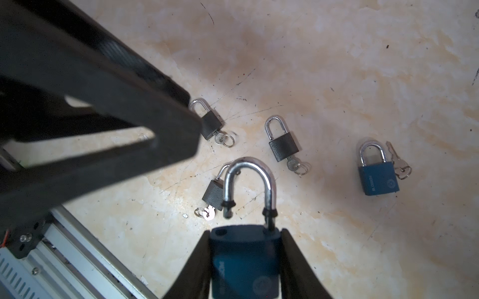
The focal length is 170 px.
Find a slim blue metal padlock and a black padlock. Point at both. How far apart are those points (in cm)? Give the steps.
Slim blue metal padlock: at (245, 247), depth ≈ 7.9 cm
Black padlock: at (283, 144), depth ≈ 22.5 cm
Offset across the image ≈ 7.1 cm
Depth offset = 22.5 − 7.9 = 14.6 cm
Total distance = √(offset across the image² + depth offset²) = √(7.1² + 14.6²) = 16.2 cm
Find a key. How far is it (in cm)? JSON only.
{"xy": [403, 169], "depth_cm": 21.5}
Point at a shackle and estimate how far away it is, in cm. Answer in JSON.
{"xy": [375, 143], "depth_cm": 22.3}
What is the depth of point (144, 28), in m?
0.289
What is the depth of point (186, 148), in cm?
6.0
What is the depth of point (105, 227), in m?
0.254
